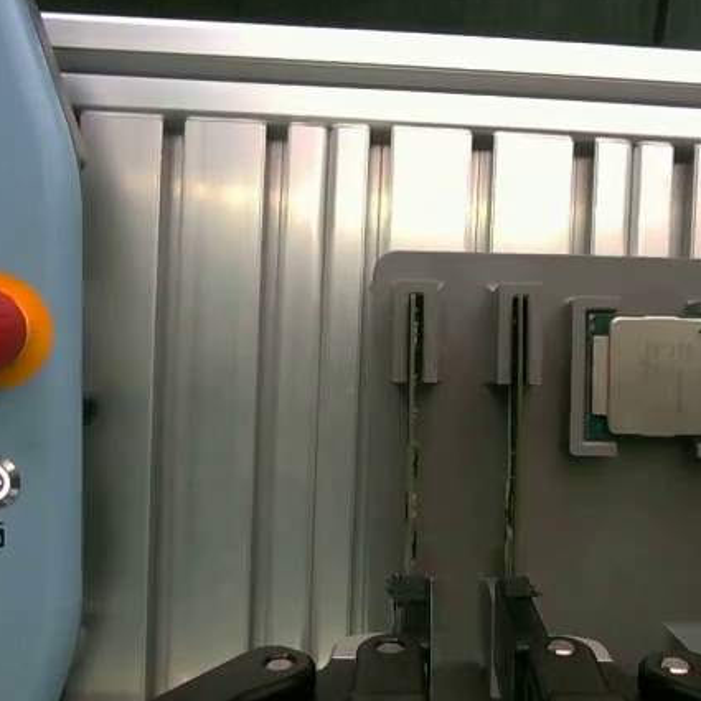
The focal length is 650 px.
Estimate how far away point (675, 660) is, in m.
0.106
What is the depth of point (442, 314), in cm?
24.6
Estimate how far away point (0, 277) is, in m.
0.207
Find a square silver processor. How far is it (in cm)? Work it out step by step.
Position in the image: (658, 362)
Edge pixels: (660, 317), (660, 436)
Apparent size = 436 − 317 = 119 px
Real size ≈ 4.3 cm
Depth = focal length × real size / apparent size = 650 × 4.3 / 119 = 23.5 cm
